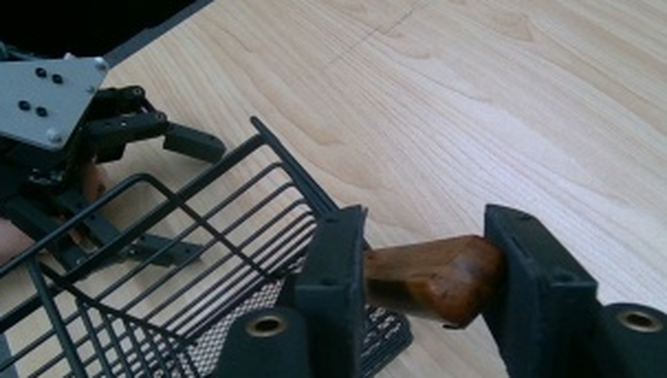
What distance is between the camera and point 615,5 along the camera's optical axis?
339mm

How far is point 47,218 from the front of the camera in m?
0.28

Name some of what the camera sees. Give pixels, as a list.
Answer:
- knife handle (430,278)

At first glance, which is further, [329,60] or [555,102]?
[329,60]

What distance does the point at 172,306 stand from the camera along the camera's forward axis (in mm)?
315

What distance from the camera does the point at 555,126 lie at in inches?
11.91

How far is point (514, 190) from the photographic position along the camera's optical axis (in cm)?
28.9

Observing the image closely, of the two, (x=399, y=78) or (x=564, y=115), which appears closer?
(x=564, y=115)

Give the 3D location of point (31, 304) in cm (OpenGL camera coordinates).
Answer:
(-11.3, -4.4, -19.1)

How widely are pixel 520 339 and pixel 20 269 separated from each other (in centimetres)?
37.9

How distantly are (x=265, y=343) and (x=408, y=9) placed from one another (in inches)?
14.77

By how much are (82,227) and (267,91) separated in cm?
16.8

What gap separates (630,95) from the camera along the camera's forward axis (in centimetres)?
29.9

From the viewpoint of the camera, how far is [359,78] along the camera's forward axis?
370mm

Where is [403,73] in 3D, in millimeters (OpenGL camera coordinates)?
(54, 87, -360)

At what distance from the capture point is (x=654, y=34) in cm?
31.7

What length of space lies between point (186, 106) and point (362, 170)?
0.17 meters
